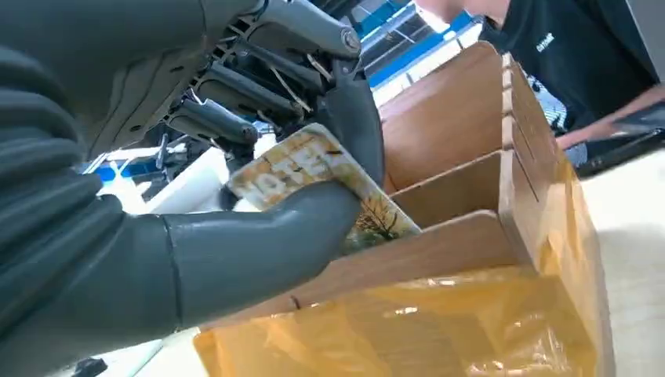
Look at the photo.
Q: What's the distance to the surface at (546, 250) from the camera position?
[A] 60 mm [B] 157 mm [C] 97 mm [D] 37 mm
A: [C]
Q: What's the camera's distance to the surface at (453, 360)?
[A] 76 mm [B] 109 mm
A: [B]
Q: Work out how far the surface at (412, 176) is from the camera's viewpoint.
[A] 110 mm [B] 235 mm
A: [B]
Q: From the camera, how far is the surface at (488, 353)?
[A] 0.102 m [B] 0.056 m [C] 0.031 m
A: [A]
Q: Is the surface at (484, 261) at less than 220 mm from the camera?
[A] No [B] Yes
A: [B]
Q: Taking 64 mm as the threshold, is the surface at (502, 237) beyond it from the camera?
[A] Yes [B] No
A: [A]
